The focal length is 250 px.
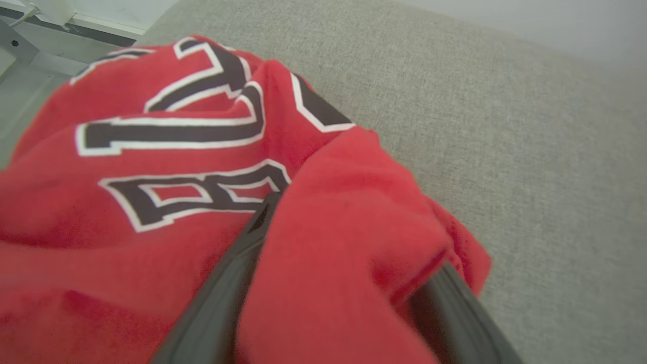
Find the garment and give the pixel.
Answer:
[126, 243]

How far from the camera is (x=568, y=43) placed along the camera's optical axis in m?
0.273

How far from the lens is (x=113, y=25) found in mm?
458

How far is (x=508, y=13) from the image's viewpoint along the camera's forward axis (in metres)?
0.266

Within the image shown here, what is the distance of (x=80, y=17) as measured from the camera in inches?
17.83

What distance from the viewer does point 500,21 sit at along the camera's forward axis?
0.277 m

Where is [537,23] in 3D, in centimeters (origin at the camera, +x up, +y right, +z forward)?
(19.6, 24.7, 26.5)

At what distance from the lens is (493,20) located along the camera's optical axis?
0.916 feet

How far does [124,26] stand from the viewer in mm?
455

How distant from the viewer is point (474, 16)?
28.4 cm
